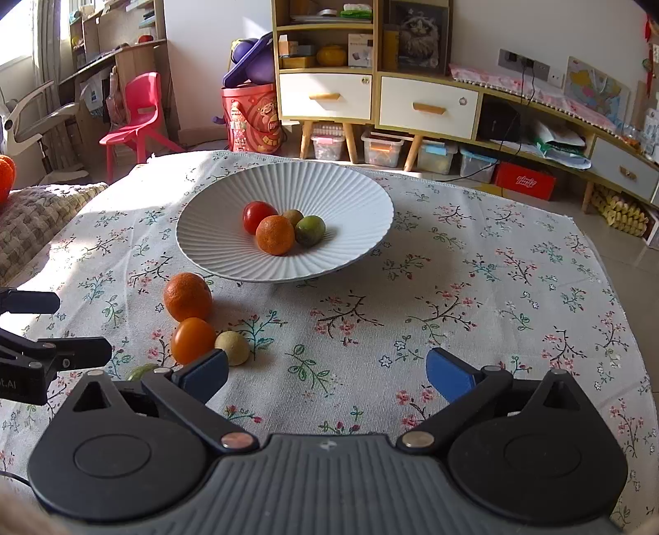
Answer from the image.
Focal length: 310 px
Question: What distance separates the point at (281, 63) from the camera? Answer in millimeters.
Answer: 963 mm.

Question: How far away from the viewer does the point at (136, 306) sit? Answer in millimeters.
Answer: 246 mm.

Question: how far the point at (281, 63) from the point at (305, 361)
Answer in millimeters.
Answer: 1179 mm.

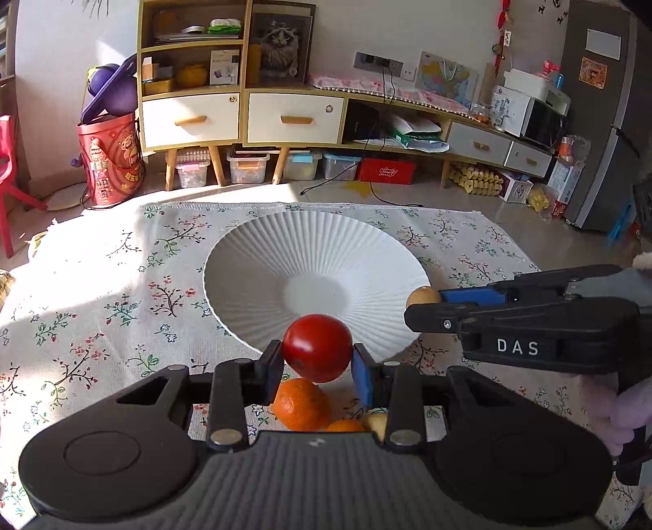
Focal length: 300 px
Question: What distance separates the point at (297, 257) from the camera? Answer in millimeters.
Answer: 326 mm.

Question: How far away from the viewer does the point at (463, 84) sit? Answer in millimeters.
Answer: 1297 mm.

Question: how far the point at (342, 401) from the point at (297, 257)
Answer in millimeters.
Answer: 163 mm.

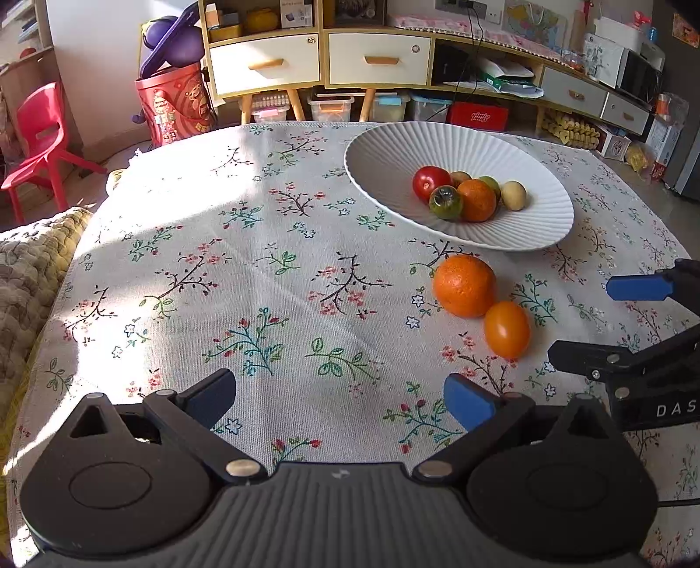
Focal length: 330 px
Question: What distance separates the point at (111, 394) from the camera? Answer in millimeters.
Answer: 163 mm.

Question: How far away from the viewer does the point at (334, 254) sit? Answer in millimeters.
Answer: 238 mm.

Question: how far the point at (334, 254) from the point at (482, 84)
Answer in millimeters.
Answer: 1267 mm.

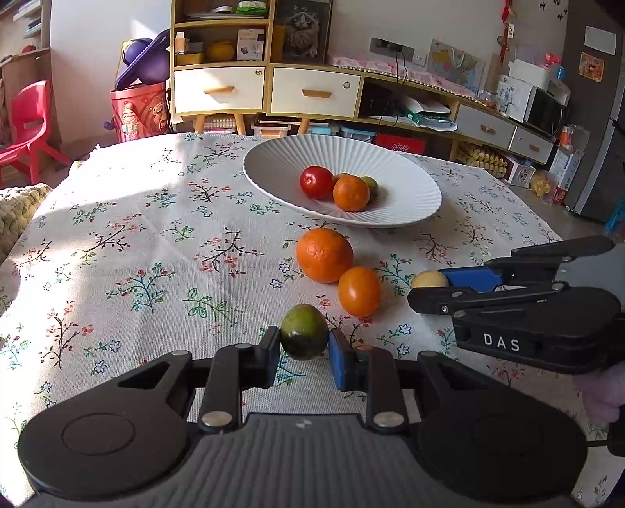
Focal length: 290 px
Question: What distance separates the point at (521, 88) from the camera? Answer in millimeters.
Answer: 1085 mm.

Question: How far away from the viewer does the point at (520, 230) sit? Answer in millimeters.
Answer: 348 mm.

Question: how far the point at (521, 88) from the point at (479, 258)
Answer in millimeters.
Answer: 1692 mm.

